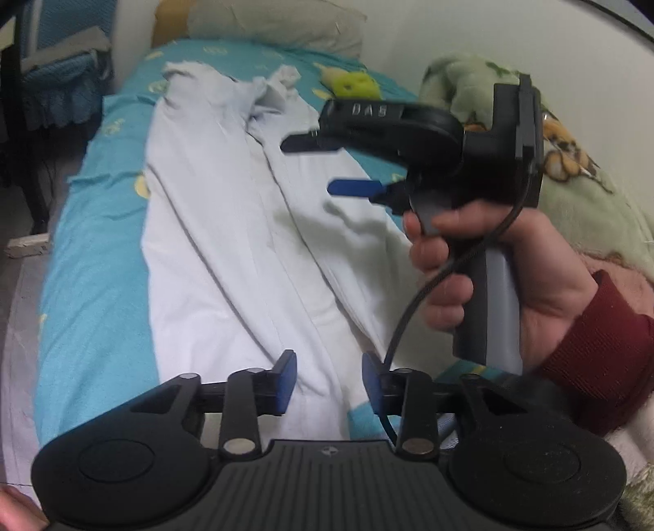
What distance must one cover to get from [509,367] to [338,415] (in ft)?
0.418

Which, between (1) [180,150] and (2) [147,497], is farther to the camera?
(1) [180,150]

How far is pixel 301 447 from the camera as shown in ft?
0.200

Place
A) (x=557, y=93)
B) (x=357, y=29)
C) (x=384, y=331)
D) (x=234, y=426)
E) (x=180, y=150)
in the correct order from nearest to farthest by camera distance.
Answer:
(x=234, y=426) → (x=384, y=331) → (x=180, y=150) → (x=557, y=93) → (x=357, y=29)

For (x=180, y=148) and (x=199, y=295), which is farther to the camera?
(x=180, y=148)

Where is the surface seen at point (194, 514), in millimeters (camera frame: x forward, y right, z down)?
(38, -24, 40)

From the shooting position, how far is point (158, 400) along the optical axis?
8.0 centimetres

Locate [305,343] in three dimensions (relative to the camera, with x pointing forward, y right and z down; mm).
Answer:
(241, -20, 45)

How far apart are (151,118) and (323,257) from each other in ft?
1.281

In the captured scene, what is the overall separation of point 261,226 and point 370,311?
14.4cm

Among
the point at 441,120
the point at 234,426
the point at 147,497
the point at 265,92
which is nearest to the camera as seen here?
the point at 147,497

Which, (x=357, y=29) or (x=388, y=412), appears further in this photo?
(x=357, y=29)

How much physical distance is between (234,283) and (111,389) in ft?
0.458

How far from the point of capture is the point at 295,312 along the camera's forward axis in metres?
0.256

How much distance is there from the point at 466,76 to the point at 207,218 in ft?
1.645

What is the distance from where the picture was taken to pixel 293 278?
11.38 inches

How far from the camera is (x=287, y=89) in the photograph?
0.537 m

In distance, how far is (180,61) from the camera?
1.878 feet

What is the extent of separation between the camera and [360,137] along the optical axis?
0.179m

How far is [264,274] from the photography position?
0.905ft

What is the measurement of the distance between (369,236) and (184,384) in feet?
0.950

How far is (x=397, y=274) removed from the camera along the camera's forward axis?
32.4cm

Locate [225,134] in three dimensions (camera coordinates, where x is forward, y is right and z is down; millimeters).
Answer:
(398, -159, -228)
